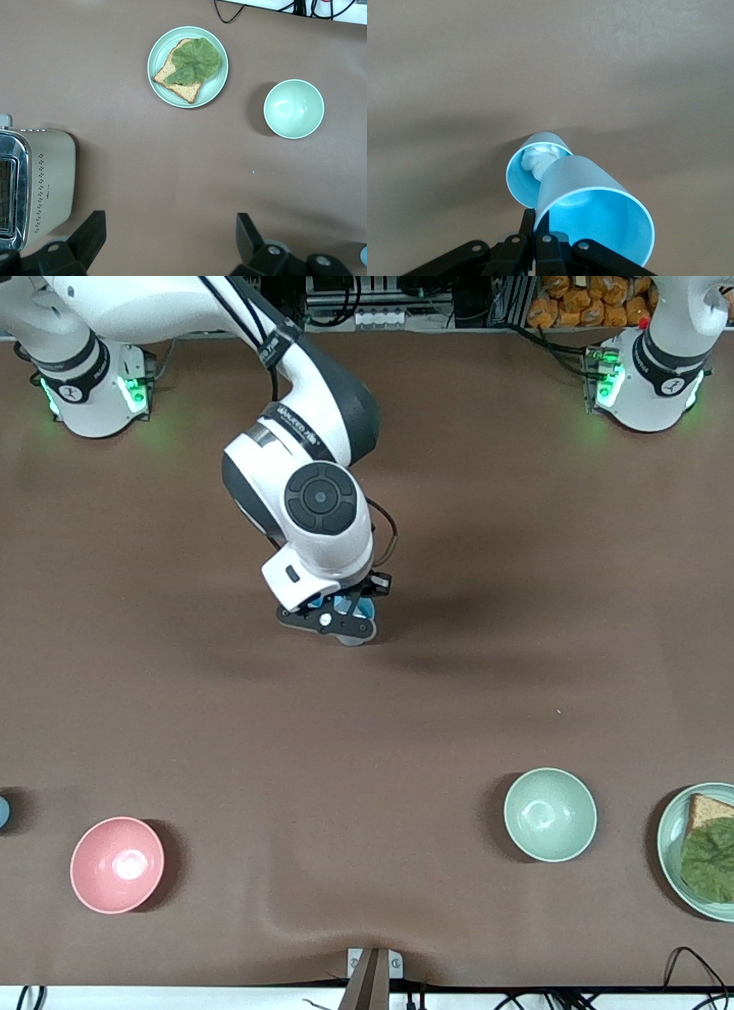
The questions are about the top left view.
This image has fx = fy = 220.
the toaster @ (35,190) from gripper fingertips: 402 mm
